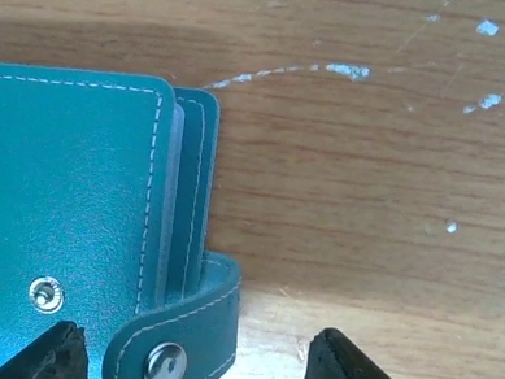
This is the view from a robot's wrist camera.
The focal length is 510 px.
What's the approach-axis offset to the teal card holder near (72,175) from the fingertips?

The teal card holder: 0.032m.

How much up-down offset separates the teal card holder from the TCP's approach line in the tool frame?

Just 0.019m up.

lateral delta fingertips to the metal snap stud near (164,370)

Close to 0.008m to the left.

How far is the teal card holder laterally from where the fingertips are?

From here, 0.030m to the left.

